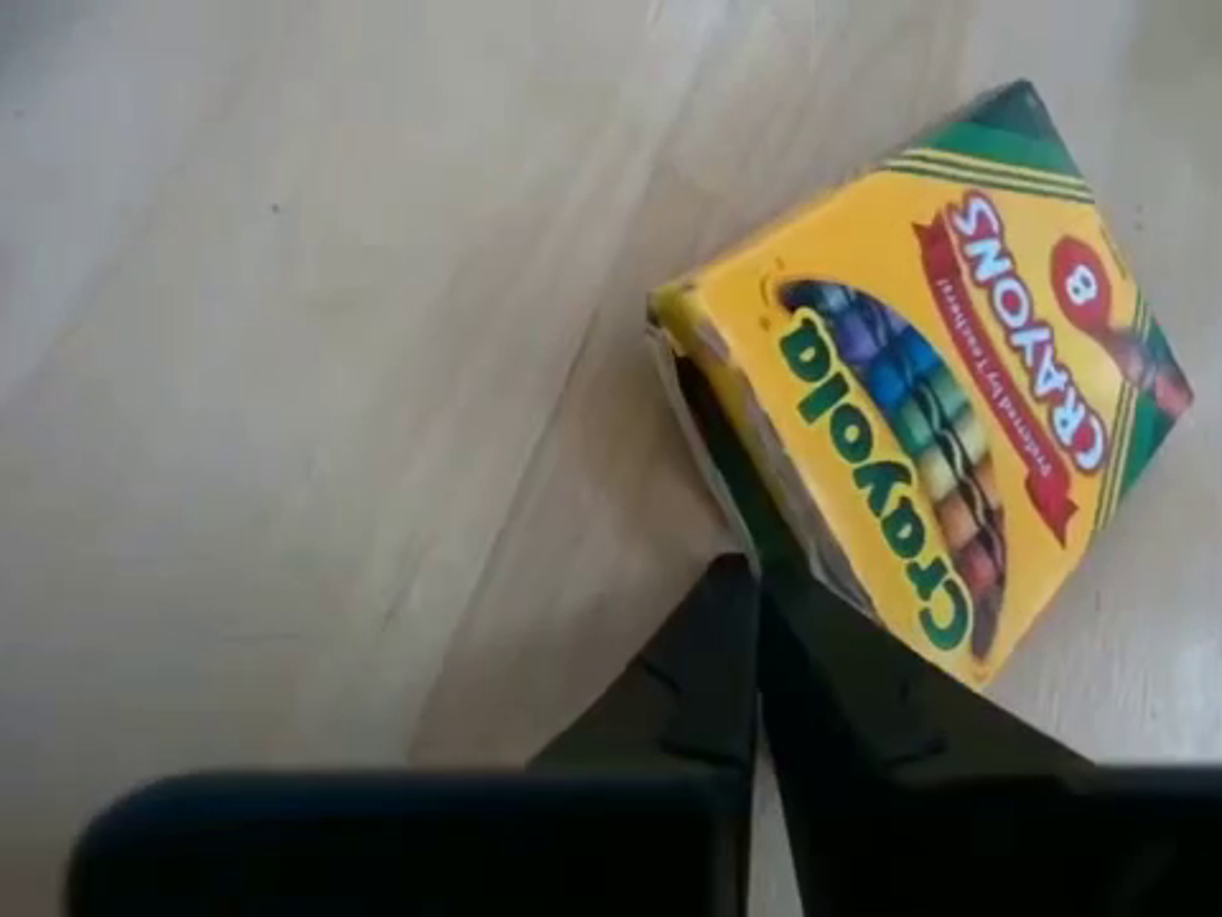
### gripper aperture needed for the yellow-green crayon box?
63 mm

